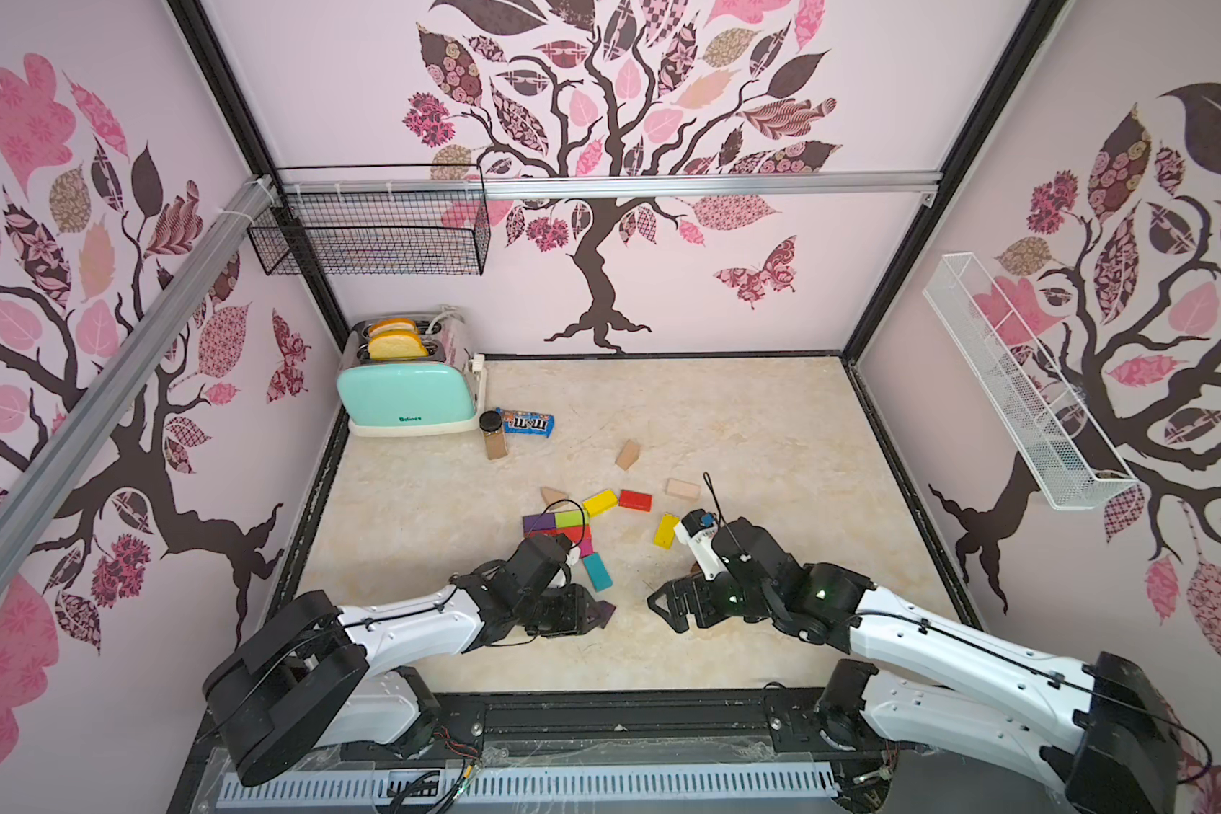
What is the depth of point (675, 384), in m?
1.182
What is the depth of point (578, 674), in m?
0.806
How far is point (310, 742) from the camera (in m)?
0.448
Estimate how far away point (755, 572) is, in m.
0.594
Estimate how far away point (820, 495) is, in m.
1.000
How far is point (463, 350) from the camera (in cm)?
103.6
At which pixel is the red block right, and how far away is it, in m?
(630, 500), 0.985 m
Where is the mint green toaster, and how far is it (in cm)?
(405, 373), 97.6 cm
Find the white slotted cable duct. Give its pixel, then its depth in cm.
(813, 776), 71.6 cm
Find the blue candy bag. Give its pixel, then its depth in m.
(519, 422), 1.100 m
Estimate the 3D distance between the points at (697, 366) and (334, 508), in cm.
82.7
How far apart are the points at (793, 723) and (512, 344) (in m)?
0.916
